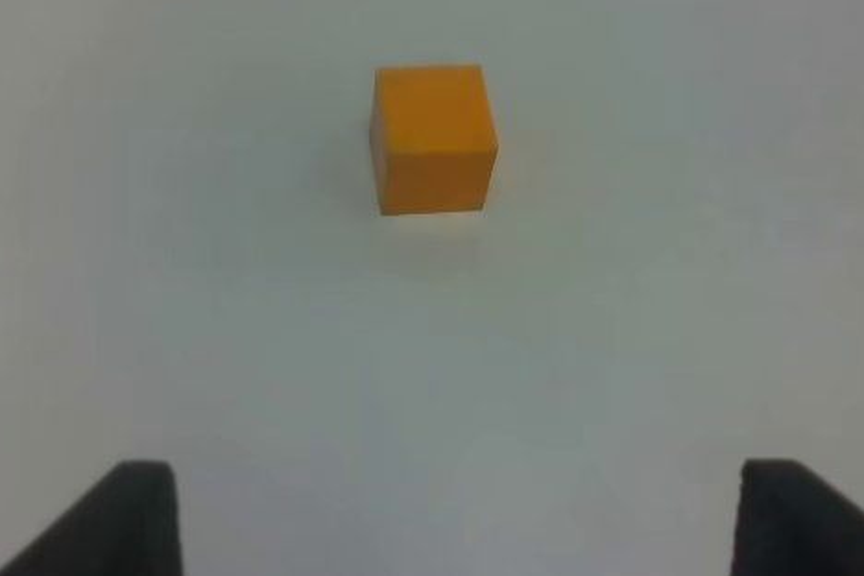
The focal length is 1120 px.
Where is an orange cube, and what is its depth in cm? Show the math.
Location: (434, 144)
Edges: (432, 66), (436, 210)
Apparent size = √((436 − 432)² + (210 − 66)²) = 144 px
Real size ≈ 5.3 cm
Depth = focal length × real size / apparent size = 1120 × 5.3 / 144 = 41.2 cm
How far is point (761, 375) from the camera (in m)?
0.395
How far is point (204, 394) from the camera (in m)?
0.375
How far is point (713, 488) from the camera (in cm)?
37.0
